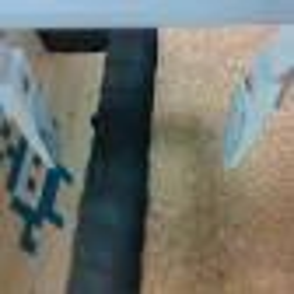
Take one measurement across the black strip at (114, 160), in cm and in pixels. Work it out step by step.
Actual size ≈ 2.4 cm
Opposite edges: (92, 159), (144, 163)
Apparent size = √((144 - 92)² + (163 - 159)²) = 52 px
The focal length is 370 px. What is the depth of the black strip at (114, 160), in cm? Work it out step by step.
Distance from the camera = focal length × actual size / apparent size = 370 × 2.4 / 52 = 17.1 cm
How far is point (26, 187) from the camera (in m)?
0.216
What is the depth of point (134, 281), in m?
0.149
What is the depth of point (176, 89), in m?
0.375
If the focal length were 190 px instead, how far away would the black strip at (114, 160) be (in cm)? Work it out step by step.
Distance from the camera = focal length × actual size / apparent size = 190 × 2.4 / 52 = 8.8 cm
